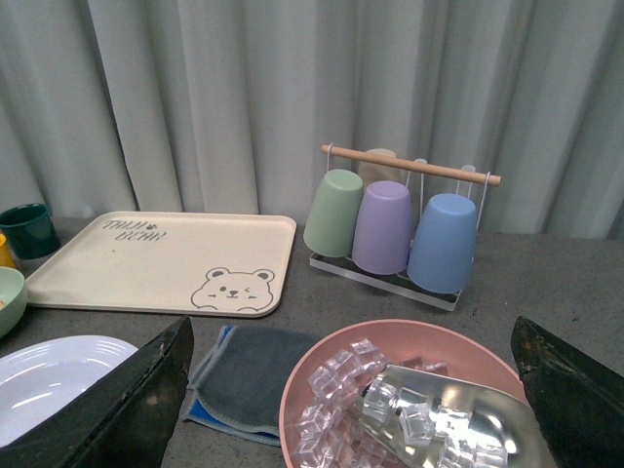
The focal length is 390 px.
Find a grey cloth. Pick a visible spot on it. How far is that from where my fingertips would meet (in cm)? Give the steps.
Where the fingertips would meet: at (342, 325), depth: about 10.0 cm
Grey cloth: at (239, 380), depth: about 41.5 cm
Forward = object depth - fingertip depth = 41.5 - 10.0 = 31.5 cm
Right of the fingertips: about -8.6 cm
Down from the fingertips: about 13.0 cm
Total distance = sqrt(forward^2 + right^2 + down^2) = sqrt(31.5^2 + (-8.6)^2 + 13.0^2) = 35.1 cm
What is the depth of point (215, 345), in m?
0.454
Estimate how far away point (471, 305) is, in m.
0.539
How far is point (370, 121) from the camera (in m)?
0.660
